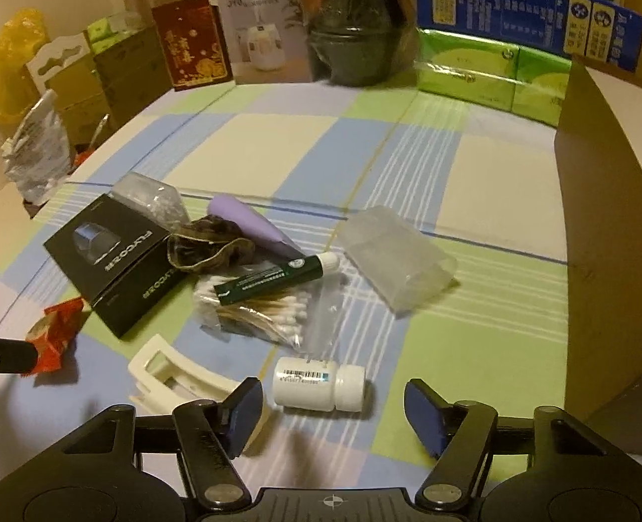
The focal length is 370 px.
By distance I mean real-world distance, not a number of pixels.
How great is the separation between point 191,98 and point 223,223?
0.416 m

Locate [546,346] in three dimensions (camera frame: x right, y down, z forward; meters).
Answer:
(0.147, 0.053, 0.206)

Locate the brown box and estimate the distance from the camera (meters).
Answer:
[633,271], 0.129 meters

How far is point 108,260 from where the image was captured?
0.242m

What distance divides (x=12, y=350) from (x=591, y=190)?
1.256 feet

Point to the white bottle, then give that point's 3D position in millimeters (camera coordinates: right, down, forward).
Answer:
(319, 384), at (-1, 63, 183)

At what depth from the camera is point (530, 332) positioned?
216 millimetres

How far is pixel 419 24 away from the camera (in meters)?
0.403

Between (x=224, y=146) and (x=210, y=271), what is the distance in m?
0.228

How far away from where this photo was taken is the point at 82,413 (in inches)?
8.06

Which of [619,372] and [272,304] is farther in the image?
[272,304]

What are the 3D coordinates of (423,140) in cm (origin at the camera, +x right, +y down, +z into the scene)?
(11.0, -13.2, 38.0)

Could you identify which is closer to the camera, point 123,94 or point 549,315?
point 549,315

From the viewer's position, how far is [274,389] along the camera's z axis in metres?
0.186

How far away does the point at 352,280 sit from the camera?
263mm

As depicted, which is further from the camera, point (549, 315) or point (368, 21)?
point (368, 21)

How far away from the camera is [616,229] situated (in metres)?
0.157

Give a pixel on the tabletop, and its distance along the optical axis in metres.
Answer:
[473, 341], 0.217 metres

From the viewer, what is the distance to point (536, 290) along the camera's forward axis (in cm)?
23.7

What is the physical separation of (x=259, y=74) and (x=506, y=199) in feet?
1.390
